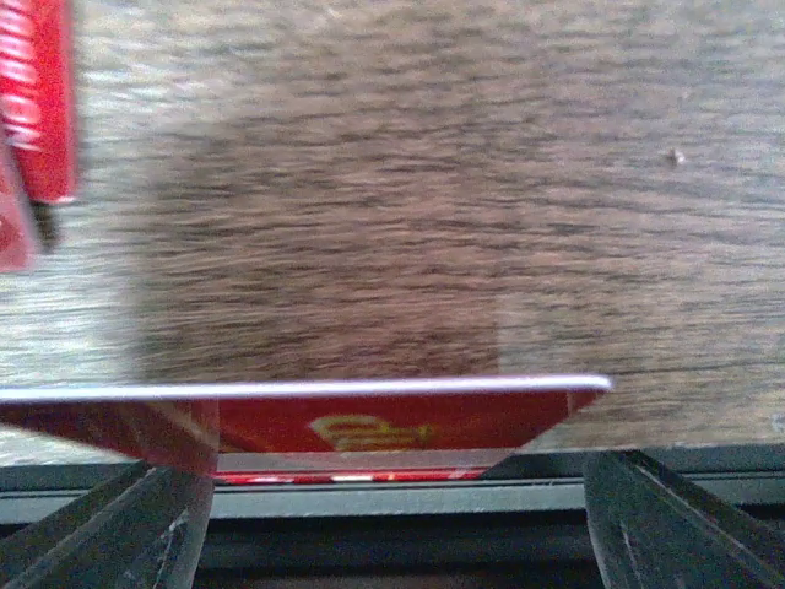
Measured from the fingertips in the gripper frame, the red credit card at (37, 107) lies 39mm left, 68mm up and 18mm back.
